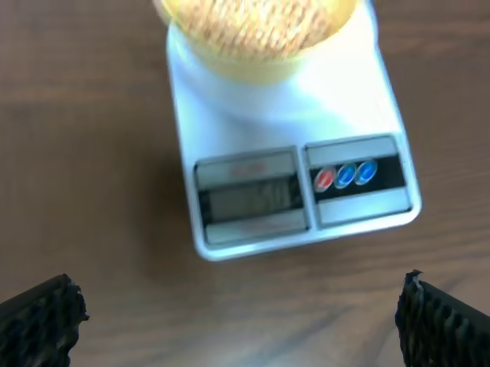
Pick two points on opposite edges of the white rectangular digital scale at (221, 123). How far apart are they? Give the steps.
Physical size ≈ 15.5 cm
Edge pixels: (179, 143), (398, 107)
Size in pixels = √((398 − 179)² + (143 − 107)²) = 222 px
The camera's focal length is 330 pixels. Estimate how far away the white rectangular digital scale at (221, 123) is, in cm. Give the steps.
Depth = focal length × physical size / size in pixels = 330 × 15.5 / 222 = 23.0 cm
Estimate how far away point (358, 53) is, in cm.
22.9
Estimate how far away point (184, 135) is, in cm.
21.9
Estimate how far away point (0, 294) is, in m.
0.21
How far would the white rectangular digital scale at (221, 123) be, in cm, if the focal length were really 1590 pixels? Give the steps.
Depth = focal length × physical size / size in pixels = 1590 × 15.5 / 222 = 111.0 cm
